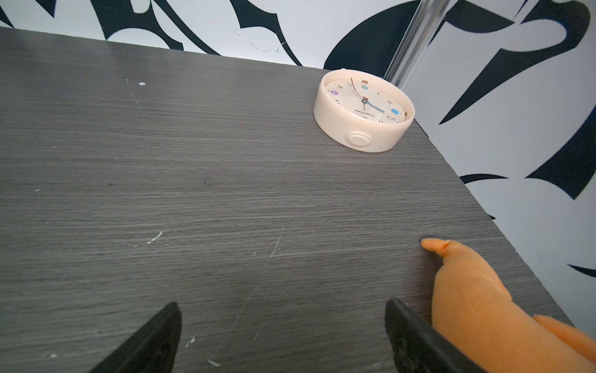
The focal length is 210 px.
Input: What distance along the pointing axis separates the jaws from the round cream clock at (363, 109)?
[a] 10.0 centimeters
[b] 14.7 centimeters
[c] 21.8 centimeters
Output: [c]
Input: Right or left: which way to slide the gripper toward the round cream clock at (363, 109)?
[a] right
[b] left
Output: [a]
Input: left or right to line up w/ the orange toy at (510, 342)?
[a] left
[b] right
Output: [b]
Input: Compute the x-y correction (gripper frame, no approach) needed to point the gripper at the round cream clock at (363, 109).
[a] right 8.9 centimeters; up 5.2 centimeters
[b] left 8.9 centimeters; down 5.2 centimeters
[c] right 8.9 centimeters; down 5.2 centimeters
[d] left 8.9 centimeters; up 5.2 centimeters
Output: [a]
